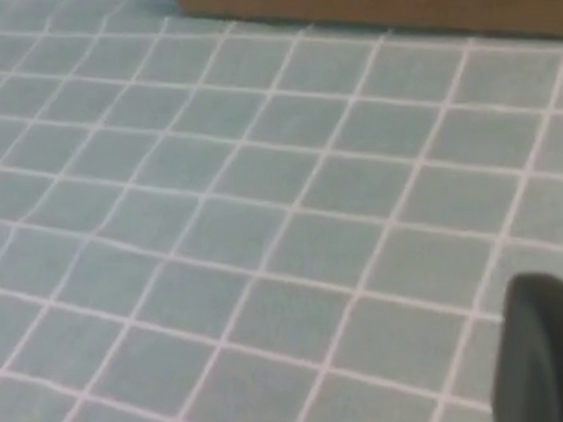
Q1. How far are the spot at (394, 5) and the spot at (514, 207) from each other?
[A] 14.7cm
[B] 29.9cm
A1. [A]

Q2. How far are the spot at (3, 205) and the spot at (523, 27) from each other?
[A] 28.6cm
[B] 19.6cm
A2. [A]

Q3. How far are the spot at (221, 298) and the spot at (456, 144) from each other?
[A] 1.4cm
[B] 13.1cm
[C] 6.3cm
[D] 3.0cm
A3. [B]

